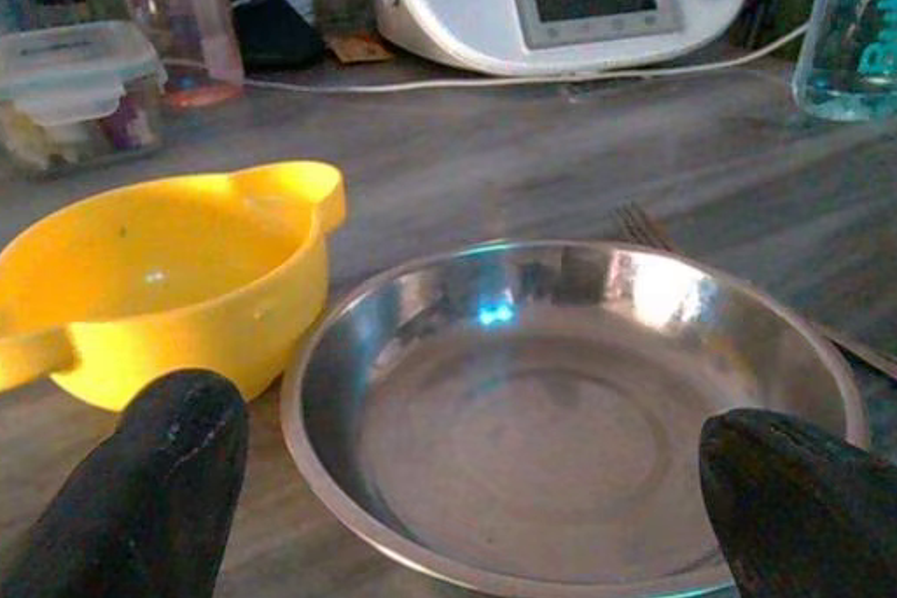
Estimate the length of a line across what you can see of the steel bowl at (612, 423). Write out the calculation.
Actual size ≈ 15.2 cm
Opposite edges: (284, 423), (866, 423)
Size in pixels = 866 − 284 = 582 px
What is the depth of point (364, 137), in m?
0.457
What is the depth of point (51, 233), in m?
0.245
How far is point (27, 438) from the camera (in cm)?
24.0
